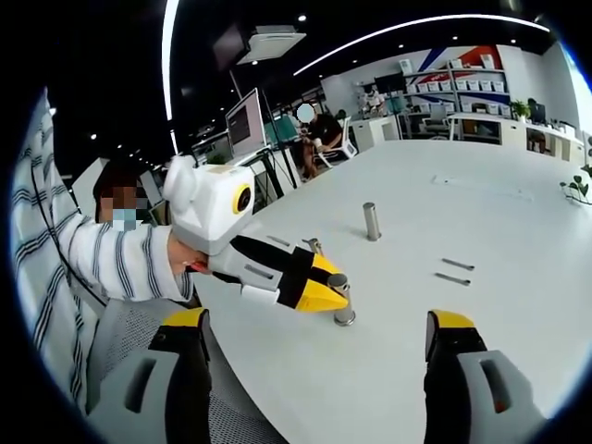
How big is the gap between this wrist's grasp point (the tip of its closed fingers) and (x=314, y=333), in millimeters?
107

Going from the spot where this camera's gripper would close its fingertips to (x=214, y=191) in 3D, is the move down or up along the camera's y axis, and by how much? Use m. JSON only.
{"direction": "up", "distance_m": 0.088}

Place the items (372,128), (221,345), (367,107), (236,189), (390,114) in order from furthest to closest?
1. (367,107)
2. (390,114)
3. (372,128)
4. (221,345)
5. (236,189)

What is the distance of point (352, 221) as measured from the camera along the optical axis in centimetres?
39.6

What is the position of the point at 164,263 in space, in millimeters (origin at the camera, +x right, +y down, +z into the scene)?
(-146, 37, 156)

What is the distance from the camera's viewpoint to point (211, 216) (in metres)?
0.14

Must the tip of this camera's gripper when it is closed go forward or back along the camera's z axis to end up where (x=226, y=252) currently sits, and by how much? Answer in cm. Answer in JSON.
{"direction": "forward", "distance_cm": 3.4}

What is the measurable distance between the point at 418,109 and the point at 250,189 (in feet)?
18.66

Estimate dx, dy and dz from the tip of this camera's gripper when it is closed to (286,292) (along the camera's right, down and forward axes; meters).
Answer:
(-0.023, -0.006, 0.032)

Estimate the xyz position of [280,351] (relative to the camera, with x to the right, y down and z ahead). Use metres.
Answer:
(-0.033, 0.149, 0.199)

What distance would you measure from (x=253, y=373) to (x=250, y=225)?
0.579 feet

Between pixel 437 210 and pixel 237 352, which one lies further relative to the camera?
pixel 437 210

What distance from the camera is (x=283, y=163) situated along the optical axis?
2.13 meters

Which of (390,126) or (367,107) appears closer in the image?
(390,126)

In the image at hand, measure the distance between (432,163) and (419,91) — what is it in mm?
5166

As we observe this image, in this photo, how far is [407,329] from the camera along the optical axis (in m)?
0.17

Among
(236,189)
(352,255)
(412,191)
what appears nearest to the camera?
(236,189)

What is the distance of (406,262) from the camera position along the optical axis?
0.26 metres

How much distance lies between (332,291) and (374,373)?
9.8 centimetres

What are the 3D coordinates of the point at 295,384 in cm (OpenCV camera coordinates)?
(-1.4, 16.6, 15.6)

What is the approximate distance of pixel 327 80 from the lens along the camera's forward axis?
477.2 cm

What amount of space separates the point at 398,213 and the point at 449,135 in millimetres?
4706

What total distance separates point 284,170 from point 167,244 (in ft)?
6.92

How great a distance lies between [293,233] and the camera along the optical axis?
1.416 ft

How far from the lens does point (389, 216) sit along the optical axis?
1.208ft

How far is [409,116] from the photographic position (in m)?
4.00

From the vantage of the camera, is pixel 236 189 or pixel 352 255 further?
pixel 352 255
